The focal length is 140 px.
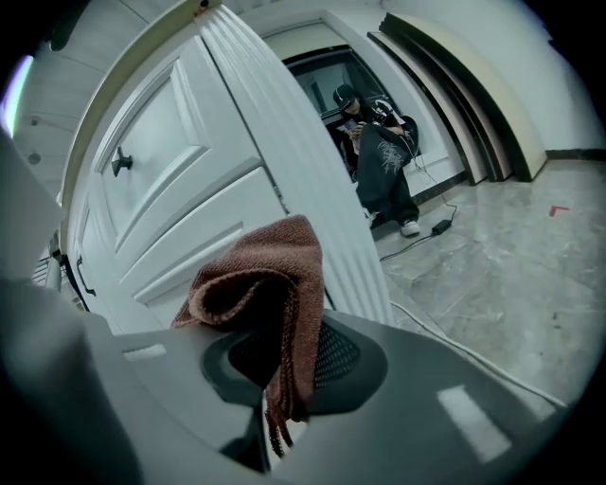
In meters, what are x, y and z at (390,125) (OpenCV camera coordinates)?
(0.628, -0.806, 0.771)

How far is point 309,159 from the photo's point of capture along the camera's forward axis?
92mm

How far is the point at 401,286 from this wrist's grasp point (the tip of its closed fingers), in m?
0.49

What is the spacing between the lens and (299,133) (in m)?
0.09

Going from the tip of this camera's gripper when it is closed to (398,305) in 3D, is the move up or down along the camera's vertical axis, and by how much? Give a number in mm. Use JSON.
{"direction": "down", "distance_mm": 152}

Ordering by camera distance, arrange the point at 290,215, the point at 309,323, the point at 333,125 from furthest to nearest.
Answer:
the point at 333,125 → the point at 290,215 → the point at 309,323

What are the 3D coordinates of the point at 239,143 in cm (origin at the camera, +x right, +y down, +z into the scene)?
(-4.7, -7.0, 9.0)

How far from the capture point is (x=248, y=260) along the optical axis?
0.08 metres

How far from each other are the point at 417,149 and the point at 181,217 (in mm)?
1568

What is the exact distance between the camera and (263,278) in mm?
79

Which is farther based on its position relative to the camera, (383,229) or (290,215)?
(383,229)

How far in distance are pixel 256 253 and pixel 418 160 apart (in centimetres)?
139.6

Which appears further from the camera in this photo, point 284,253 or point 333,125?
point 333,125

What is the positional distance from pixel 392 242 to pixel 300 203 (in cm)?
81.6

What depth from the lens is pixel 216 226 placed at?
4.01 inches

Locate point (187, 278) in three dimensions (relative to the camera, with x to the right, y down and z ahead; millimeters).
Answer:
(-113, 39, 115)

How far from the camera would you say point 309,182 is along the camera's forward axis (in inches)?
3.75

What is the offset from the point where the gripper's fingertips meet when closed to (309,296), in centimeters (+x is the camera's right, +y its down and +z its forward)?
(1.1, -1.9, -2.7)

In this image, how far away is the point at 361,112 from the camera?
0.86m

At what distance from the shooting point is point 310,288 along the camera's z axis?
81 mm

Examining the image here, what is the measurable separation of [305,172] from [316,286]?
7.5 centimetres

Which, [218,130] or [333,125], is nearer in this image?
[218,130]

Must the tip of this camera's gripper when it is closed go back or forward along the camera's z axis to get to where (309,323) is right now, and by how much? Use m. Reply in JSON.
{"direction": "back", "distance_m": 0.029}

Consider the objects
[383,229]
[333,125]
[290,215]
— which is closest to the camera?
[290,215]

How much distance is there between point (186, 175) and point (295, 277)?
121mm

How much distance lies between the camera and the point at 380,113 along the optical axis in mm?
773

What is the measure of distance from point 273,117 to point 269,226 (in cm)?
8.0
